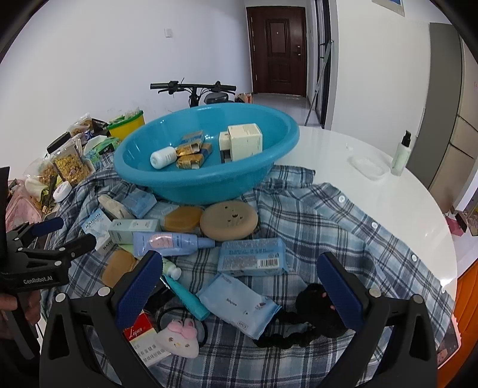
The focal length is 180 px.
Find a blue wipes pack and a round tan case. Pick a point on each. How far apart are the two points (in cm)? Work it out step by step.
Blue wipes pack: pixel (251, 258), depth ≈ 20.1 cm
Round tan case: pixel (228, 219), depth ≈ 25.2 cm
Difference across the image ≈ 4.8 cm
Depth difference = 25.2 - 20.1 = 5.1 cm
Straight-line distance = √(difference across the image² + depth difference²) = √(4.8² + 5.1²) = 7.0 cm
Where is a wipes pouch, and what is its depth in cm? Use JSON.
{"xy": [239, 301], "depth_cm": 16.2}
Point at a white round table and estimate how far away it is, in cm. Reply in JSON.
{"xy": [388, 203], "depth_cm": 27.3}
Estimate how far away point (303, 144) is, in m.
0.438
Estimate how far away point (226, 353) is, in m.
0.141
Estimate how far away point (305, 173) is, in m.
0.342
